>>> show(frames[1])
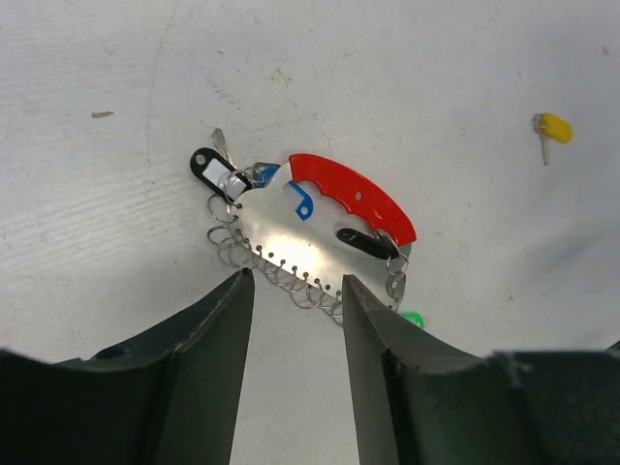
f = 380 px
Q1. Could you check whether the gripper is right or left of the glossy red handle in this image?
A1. left

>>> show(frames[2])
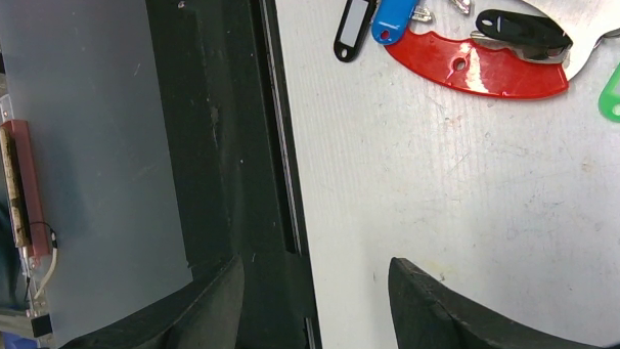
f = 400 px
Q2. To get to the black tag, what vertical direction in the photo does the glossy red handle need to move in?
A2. up

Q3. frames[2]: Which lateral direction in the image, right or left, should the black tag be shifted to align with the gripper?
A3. left

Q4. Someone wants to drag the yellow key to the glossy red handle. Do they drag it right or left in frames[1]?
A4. left

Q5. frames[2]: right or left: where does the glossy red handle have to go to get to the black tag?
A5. left

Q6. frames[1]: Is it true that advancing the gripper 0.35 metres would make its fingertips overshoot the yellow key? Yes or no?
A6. yes

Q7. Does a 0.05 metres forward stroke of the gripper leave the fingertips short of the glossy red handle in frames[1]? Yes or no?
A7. yes

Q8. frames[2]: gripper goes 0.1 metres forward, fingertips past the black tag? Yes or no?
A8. no

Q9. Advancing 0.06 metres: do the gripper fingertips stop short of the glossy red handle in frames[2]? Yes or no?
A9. yes

